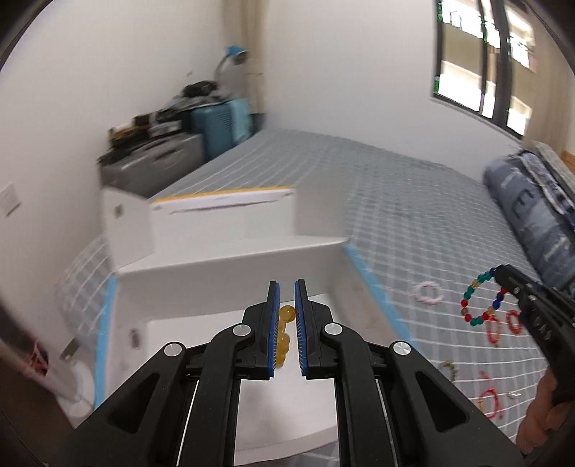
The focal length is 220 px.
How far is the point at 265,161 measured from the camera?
0.922m

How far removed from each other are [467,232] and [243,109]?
1.209 meters

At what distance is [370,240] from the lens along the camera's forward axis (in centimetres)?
53.5

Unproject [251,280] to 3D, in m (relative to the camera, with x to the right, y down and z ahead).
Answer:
(-0.049, 0.063, 0.308)

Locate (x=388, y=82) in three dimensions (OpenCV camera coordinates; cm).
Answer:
(54.6, -81.9, 87.4)

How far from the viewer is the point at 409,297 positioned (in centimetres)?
38.1

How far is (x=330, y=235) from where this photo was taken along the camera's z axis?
358mm

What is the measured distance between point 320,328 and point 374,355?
0.079 feet

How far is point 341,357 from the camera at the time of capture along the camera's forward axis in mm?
62

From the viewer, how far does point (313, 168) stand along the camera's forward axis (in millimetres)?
896

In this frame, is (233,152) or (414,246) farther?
(233,152)

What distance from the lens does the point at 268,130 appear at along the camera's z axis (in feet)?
3.966

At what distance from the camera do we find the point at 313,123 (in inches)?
45.79

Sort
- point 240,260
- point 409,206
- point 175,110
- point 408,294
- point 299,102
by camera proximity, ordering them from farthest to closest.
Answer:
point 299,102 > point 175,110 > point 409,206 > point 408,294 > point 240,260

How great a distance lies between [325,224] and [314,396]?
0.903 ft

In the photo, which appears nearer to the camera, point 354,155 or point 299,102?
point 354,155

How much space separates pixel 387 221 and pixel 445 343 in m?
0.413

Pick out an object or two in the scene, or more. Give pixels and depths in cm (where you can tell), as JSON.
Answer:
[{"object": "open white box", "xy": [230, 259], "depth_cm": 27.3}, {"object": "yellow bead bracelet", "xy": [283, 336]}]
